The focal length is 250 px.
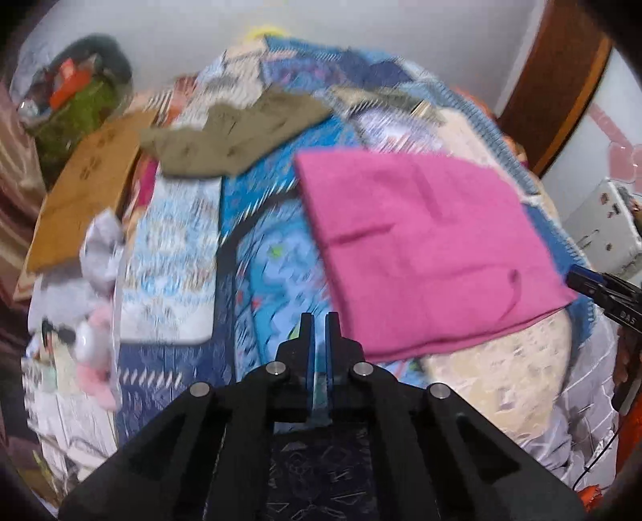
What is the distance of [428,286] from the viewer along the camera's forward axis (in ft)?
0.499

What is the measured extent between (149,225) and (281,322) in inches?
9.33

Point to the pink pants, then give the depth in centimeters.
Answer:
(425,249), 17.1 centimeters

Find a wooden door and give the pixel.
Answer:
(562, 80)

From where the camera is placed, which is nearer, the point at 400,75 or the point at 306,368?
the point at 306,368

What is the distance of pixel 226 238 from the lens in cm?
28.8

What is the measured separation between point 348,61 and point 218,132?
504 millimetres

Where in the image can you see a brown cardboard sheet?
(84, 188)

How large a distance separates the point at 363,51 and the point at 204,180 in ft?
2.366

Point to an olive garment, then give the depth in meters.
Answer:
(233, 140), 0.407 meters

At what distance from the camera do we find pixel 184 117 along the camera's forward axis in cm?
44.0

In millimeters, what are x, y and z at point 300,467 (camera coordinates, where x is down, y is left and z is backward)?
(122, 13, -105)

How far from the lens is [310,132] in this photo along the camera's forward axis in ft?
1.148

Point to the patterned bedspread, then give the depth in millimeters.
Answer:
(265, 281), 194 millimeters

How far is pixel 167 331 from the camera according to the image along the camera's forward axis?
21.2 centimetres

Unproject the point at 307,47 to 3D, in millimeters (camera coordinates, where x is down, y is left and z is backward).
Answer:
(-683, 49, -579)

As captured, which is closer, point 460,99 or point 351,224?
point 351,224

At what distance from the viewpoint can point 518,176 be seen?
393 millimetres

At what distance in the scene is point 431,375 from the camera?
0.128 meters

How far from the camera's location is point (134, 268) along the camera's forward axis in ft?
0.747

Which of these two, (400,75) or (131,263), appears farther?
(400,75)

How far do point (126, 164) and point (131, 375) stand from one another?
46.3cm

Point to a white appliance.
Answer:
(602, 229)
